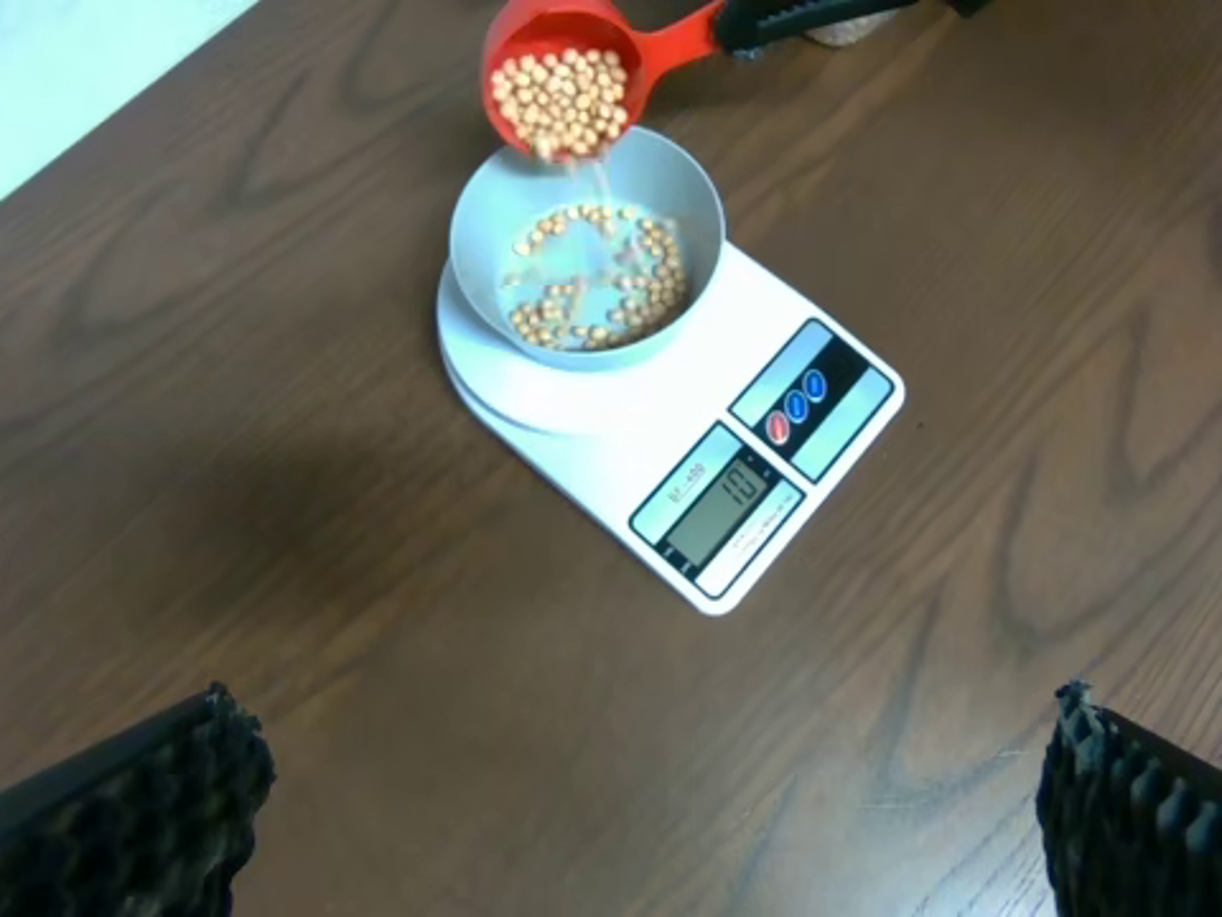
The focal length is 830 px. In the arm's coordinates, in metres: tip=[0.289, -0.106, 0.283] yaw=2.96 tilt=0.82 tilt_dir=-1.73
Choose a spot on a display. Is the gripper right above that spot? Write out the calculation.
Display: at (734, 495)
Going straight down, the gripper lands at: (672, 766)
Error right in the picture ~ 0.029 m
Error up in the picture ~ 0.120 m
Picture right, in the arm's axes = (cos(yaw), sin(yaw)) = (cos(2.96), sin(2.96)) = (-0.984, 0.181)
Picture up, in the arm's axes = (-sin(yaw), cos(yaw)) = (-0.181, -0.984)
Move = error right * picture right + error up * picture up = 0.029 * (-0.984, 0.181) + 0.120 * (-0.181, -0.984) = (-0.050, -0.113) m
New position = tip + move = (0.289, -0.106) + (-0.050, -0.113) = (0.239, -0.219) m
Distance to move = sqrt((-0.050)**2 + (-0.113)**2) = 0.124 m
Lined up (within 0.02 m)? 0.124 >= 0.02, so no
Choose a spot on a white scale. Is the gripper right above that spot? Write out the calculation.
White scale: at (698, 444)
Going straight down, the gripper lands at: (672, 766)
Error right in the picture ~ 0.012 m
Error up in the picture ~ 0.145 m
Picture right, in the arm's axes = (cos(yaw), sin(yaw)) = (cos(2.96), sin(2.96)) = (-0.984, 0.181)
Picture up, in the arm's axes = (-sin(yaw), cos(yaw)) = (-0.181, -0.984)
Move = error right * picture right + error up * picture up = 0.012 * (-0.984, 0.181) + 0.145 * (-0.181, -0.984) = (-0.038, -0.141) m
New position = tip + move = (0.289, -0.106) + (-0.038, -0.141) = (0.251, -0.247) m
Distance to move = sqrt((-0.038)**2 + (-0.141)**2) = 0.146 m
Lined up (within 0.02 m)? 0.146 >= 0.02, so no
